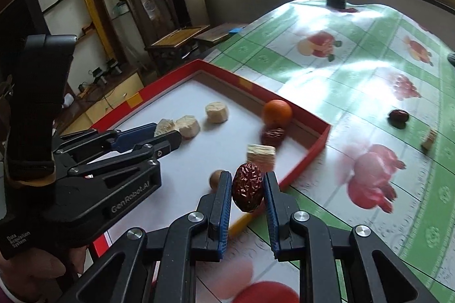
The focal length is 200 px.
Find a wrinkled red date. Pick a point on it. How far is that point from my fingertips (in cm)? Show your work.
Where the fingertips would meet: pixel (245, 182), depth ≈ 12.9 cm
Wrinkled red date: pixel (248, 183), depth ≈ 11.2 cm
Ahead = object depth − fingertip depth = 11.2 − 12.9 = -1.7 cm
Right of the fingertips ≈ 0.1 cm
Down from the fingertips ≈ -0.4 cm
Straight-line distance = √(ahead² + right² + down²) = √((-1.7)² + 0.1² + (-0.4)²) = 1.7 cm
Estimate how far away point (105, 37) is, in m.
1.405
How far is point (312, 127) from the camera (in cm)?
22.2
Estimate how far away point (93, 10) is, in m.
1.188
